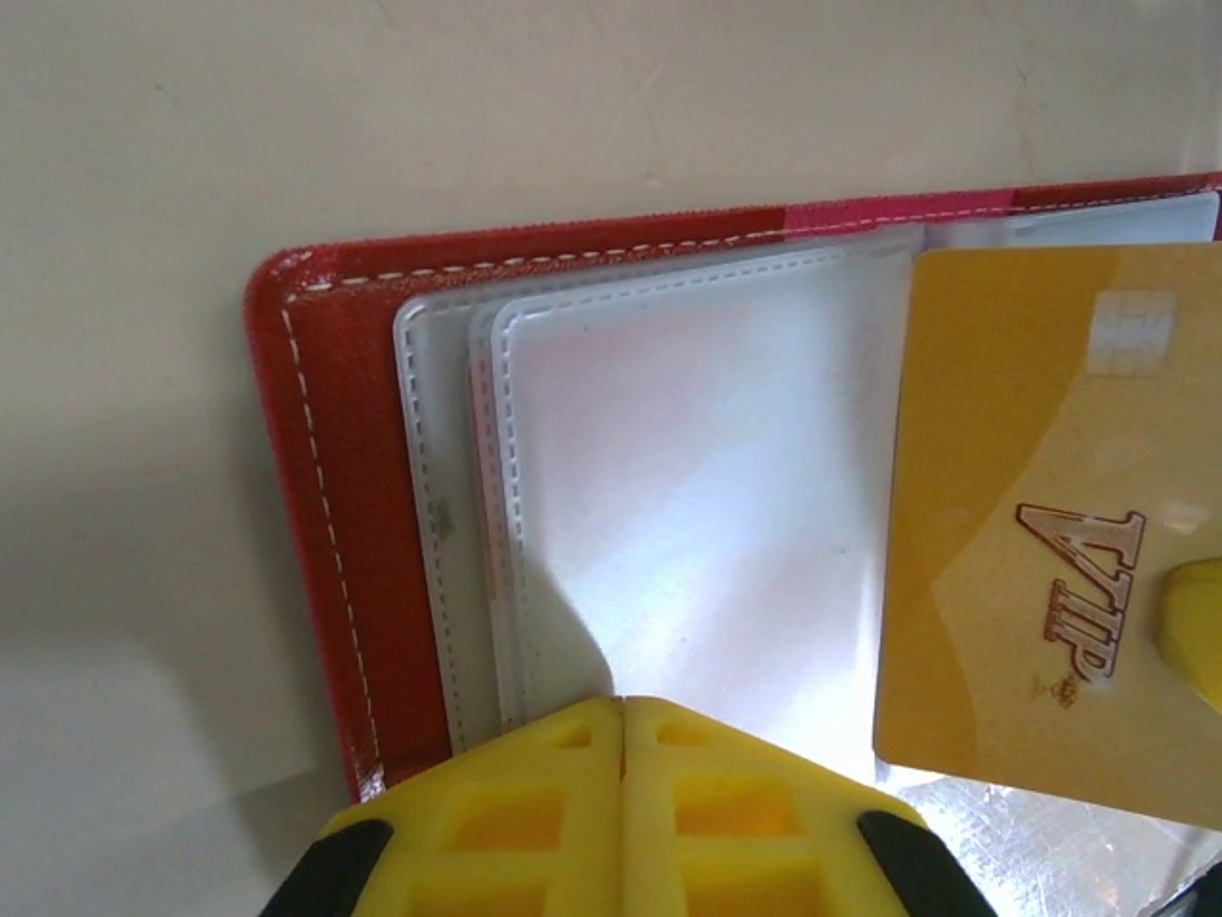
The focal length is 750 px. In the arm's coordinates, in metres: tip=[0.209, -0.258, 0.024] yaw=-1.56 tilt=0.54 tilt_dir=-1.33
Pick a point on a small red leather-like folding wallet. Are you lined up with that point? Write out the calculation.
Small red leather-like folding wallet: pixel (325, 304)
Going straight down, the gripper lands at: (589, 697)
Error right in the picture ≈ -0.026 m
Error up in the picture ≈ 0.055 m
Picture right, in the arm's axes = (cos(yaw), sin(yaw)) = (cos(-1.56), sin(-1.56)) = (0.011, -1.000)
Picture up, in the arm's axes = (-sin(yaw), cos(yaw)) = (1.000, 0.011)
Move = error right · picture right + error up · picture up = -0.026 · (0.011, -1.000) + 0.055 · (1.000, 0.011) = (0.055, 0.027) m
Goal = tip + move = (0.209, -0.258) + (0.055, 0.027) = (0.264, -0.231) m
Distance to move = √(0.055² + 0.027²) = 0.061 m
Lined up (within 0.02 m)? 0.061 ≥ 0.02, so no
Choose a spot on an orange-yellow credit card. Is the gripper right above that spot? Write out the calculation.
Orange-yellow credit card: pixel (1058, 459)
Going straight down, the gripper lands at: (589, 697)
Error right in the picture ≈ 0.058 m
Error up in the picture ≈ 0.029 m
Picture right, in the arm's axes = (cos(yaw), sin(yaw)) = (cos(-1.56), sin(-1.56)) = (0.011, -1.000)
Picture up, in the arm's axes = (-sin(yaw), cos(yaw)) = (1.000, 0.011)
Move = error right · picture right + error up · picture up = 0.058 · (0.011, -1.000) + 0.029 · (1.000, 0.011) = (0.030, -0.058) m
Goal = tip + move = (0.209, -0.258) + (0.030, -0.058) = (0.239, -0.316) m
Distance to move = √(0.030² + (-0.058)²) = 0.065 m
Lined up (within 0.02 m)? 0.065 ≥ 0.02, so no
